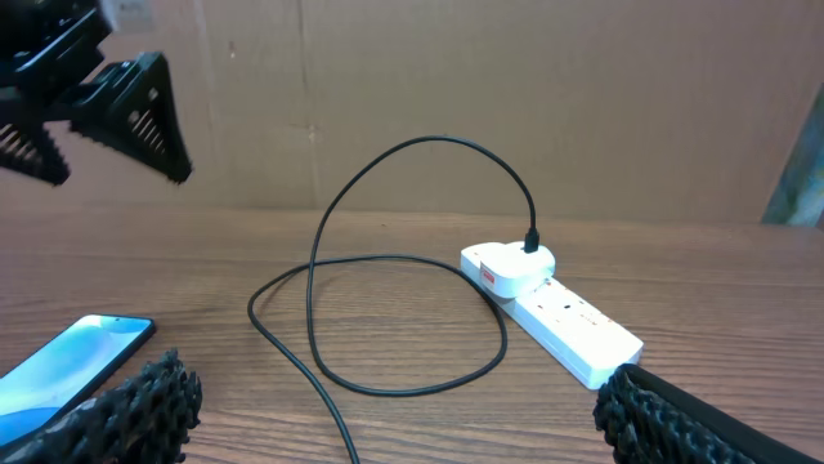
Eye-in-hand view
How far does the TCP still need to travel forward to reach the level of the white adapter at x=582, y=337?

Looks like 8.2in.

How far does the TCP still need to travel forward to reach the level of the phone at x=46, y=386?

Looks like 6.5in.

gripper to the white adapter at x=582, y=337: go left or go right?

Should be right.

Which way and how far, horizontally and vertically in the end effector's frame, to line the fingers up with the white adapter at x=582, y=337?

You'd move 5.7in to the right and 6.1in down.

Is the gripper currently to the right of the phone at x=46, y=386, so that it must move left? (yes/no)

yes

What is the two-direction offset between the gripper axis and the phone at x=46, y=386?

It's 11.0in to the left and 6.7in down in the gripper's frame.

